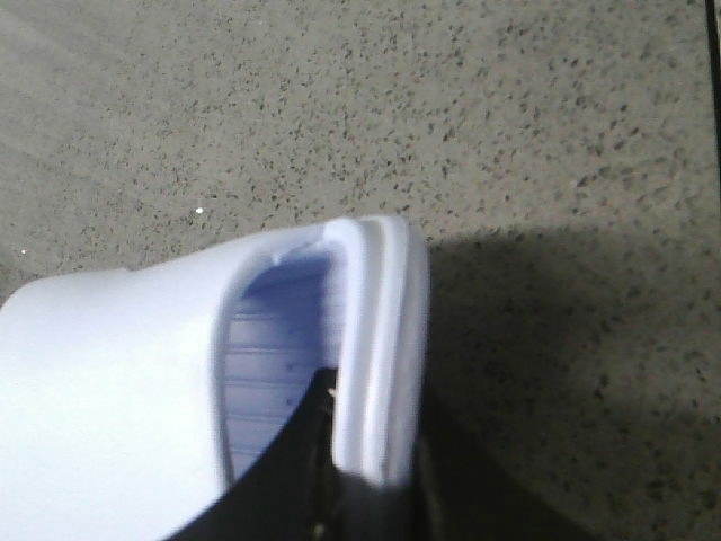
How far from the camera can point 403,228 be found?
101 mm

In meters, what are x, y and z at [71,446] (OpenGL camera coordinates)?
(-0.067, -0.044, -0.131)

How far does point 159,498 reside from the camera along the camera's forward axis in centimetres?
11.8

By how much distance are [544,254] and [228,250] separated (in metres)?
0.09

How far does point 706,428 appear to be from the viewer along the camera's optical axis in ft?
0.40

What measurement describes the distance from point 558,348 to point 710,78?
0.08m

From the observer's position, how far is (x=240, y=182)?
25.2 cm

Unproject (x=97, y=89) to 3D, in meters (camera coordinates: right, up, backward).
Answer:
(-0.179, 0.116, -0.387)

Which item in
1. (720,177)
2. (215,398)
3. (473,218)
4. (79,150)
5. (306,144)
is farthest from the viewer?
(79,150)

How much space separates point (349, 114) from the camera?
8.71 inches

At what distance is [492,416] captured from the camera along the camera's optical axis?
149 millimetres

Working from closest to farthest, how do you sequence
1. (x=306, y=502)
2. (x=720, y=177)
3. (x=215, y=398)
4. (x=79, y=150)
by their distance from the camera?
(x=306, y=502) < (x=215, y=398) < (x=720, y=177) < (x=79, y=150)

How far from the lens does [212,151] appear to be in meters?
0.27

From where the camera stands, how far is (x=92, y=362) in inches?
5.10

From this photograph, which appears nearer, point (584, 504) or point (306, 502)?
point (306, 502)

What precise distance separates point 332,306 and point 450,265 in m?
0.05

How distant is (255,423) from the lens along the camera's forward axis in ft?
0.52

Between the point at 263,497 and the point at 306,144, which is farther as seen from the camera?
the point at 306,144

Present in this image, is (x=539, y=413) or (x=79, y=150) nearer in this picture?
(x=539, y=413)

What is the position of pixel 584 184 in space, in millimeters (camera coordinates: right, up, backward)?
(63, 20, -154)

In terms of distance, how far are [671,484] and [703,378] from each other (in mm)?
24
